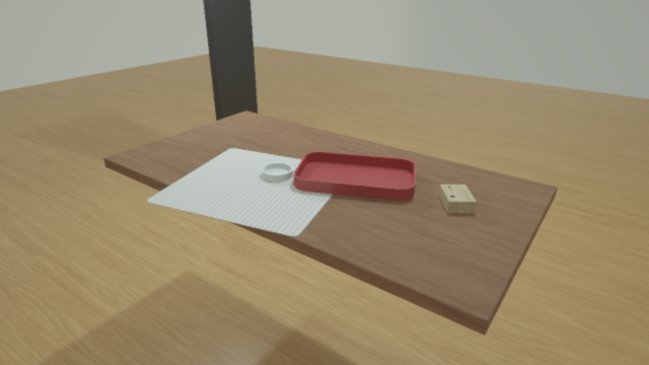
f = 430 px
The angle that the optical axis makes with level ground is 26 degrees.
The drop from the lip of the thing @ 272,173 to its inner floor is 1.3 cm.
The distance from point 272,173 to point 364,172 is 22.5 cm.
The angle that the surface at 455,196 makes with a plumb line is 89 degrees.
